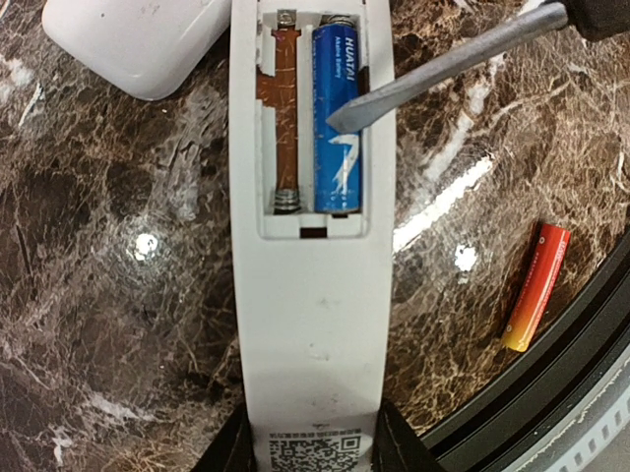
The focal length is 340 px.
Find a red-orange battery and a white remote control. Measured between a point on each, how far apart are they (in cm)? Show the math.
Red-orange battery: pixel (537, 285), depth ≈ 9.0 cm
White remote control: pixel (310, 296), depth ≈ 7.3 cm
Difference across the image ≈ 7.3 cm
Depth difference = 9.0 - 7.3 = 1.7 cm
Total distance = sqrt(difference across the image^2 + depth difference^2) = sqrt(7.3^2 + 1.7^2) = 7.5 cm
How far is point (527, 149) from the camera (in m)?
0.091
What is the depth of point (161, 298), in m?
0.093
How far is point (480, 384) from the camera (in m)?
0.104
